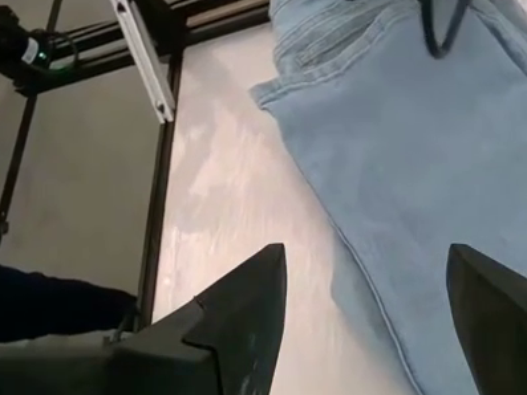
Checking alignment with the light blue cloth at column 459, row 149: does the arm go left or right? Right
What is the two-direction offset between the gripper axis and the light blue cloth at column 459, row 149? 10.4 cm right, 4.1 cm down
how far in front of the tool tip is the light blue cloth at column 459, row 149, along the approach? 26.6 cm
